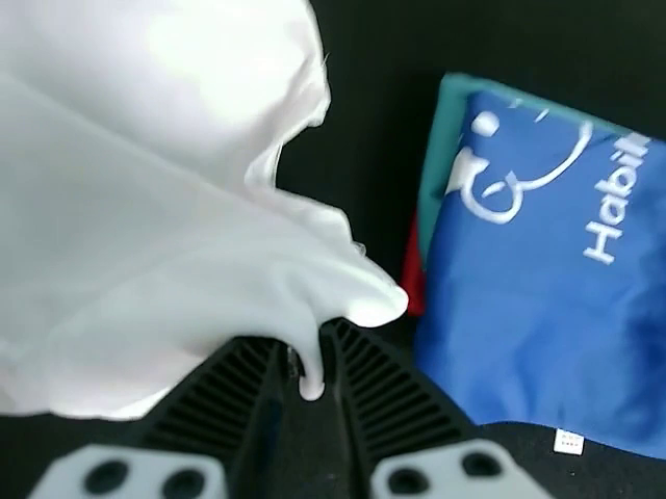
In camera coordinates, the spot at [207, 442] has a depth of 8.5 cm.
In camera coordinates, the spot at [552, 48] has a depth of 30.9 cm.
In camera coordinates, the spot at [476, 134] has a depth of 22.6 cm.
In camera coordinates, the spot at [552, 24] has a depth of 31.2 cm.
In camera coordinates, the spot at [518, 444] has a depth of 26.8 cm.
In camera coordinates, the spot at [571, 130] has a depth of 23.4 cm.
